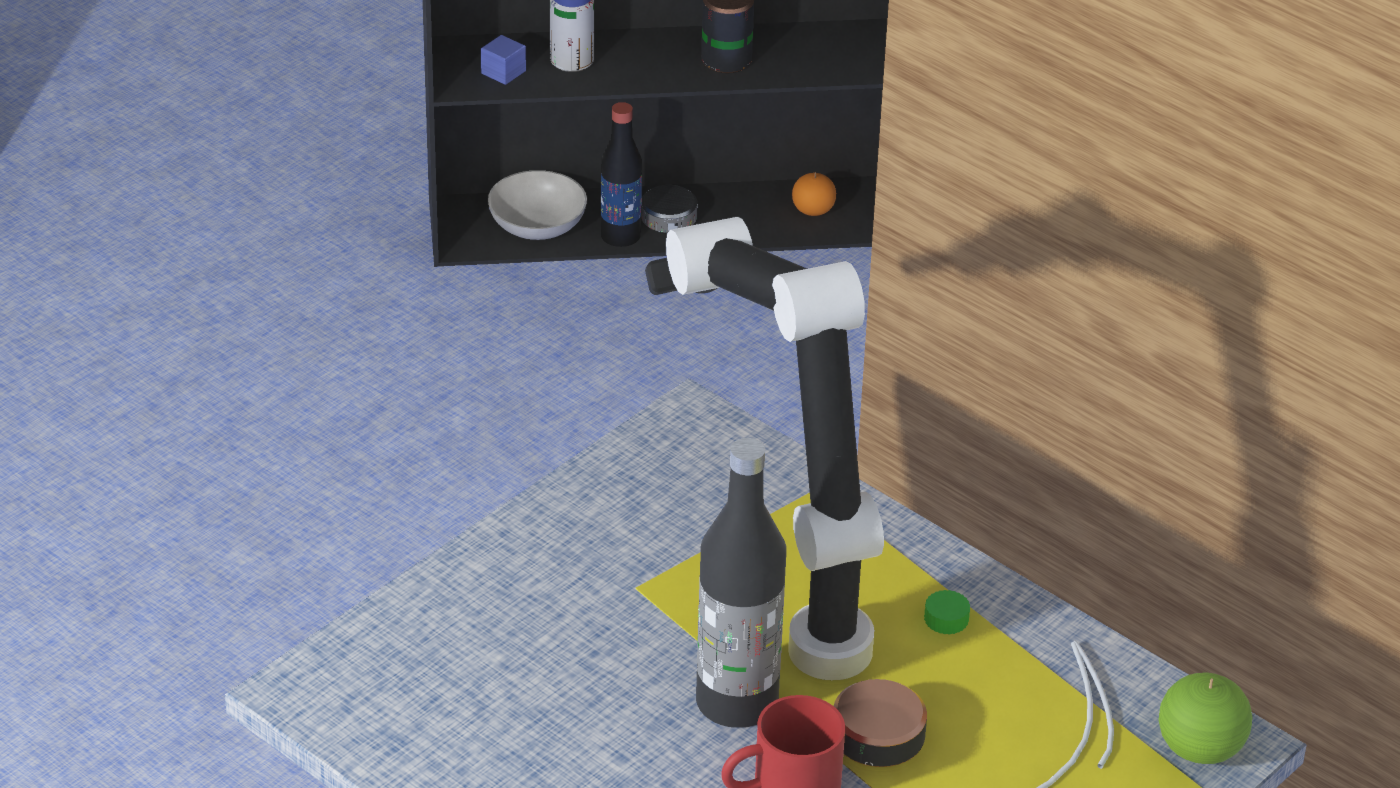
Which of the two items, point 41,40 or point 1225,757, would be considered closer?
point 1225,757

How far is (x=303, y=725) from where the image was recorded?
124.10 inches

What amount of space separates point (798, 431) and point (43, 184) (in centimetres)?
126.5

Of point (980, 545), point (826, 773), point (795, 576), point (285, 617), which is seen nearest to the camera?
point (826, 773)

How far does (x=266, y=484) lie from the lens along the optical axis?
4.774 meters

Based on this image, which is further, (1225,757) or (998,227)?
(998,227)

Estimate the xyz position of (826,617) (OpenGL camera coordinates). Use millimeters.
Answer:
(116, -204, -3179)

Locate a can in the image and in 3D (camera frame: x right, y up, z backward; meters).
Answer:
(882,722), at (0.164, -0.295, -3.121)

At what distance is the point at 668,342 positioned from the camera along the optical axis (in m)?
5.034

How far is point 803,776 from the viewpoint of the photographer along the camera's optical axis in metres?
3.046

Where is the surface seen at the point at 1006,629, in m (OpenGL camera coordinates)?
(0.289, -0.222, -3.272)

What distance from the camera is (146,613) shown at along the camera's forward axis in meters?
4.570

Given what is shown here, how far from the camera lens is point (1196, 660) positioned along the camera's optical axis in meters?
3.690

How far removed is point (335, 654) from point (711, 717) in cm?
35.8

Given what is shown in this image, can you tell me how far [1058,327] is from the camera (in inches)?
141.40

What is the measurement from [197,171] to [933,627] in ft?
7.736

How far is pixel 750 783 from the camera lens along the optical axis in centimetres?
307.8

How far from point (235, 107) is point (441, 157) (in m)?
0.416
